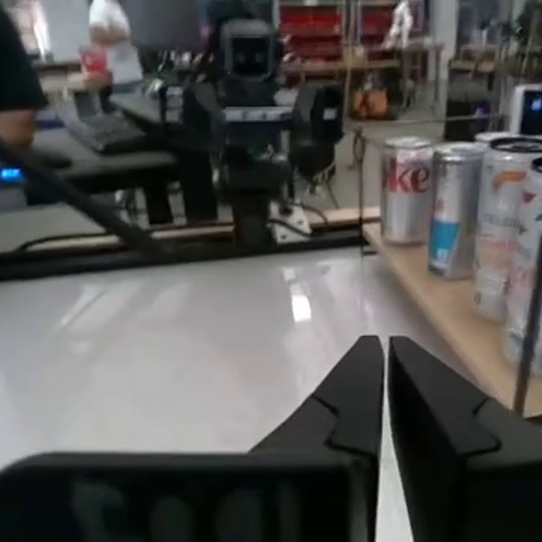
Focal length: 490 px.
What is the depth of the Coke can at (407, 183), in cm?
57.8
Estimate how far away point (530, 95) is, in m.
2.266
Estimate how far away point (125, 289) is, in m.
0.630
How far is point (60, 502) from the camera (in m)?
0.035
